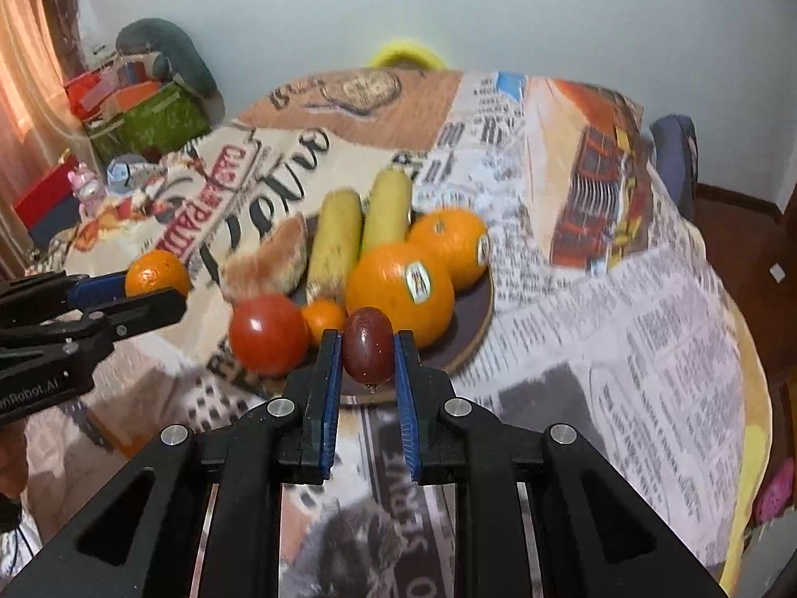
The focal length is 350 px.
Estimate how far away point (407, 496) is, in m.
0.158
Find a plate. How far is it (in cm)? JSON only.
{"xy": [476, 317], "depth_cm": 22.5}
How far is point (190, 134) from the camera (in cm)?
143.8
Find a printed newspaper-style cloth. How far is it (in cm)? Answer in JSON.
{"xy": [654, 312], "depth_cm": 19.8}
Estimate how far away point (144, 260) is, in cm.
15.4
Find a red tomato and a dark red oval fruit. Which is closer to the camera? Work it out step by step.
Red tomato: at (268, 332), depth ≈ 18.6 cm
Dark red oval fruit: at (366, 344), depth ≈ 11.0 cm
Compare the depths: 11.0 < 18.6
Answer: dark red oval fruit
